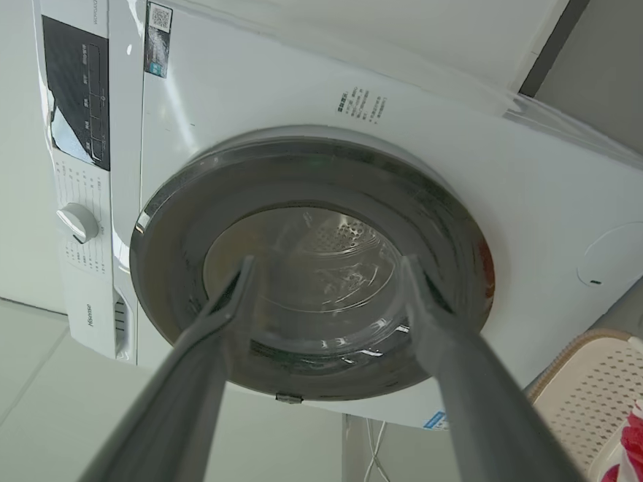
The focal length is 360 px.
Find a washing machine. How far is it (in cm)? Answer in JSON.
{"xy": [241, 146], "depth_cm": 36.5}
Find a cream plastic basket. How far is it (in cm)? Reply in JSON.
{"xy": [608, 371], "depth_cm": 47.1}
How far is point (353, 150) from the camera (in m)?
0.360
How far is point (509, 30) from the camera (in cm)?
83.8
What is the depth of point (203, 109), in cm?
39.9
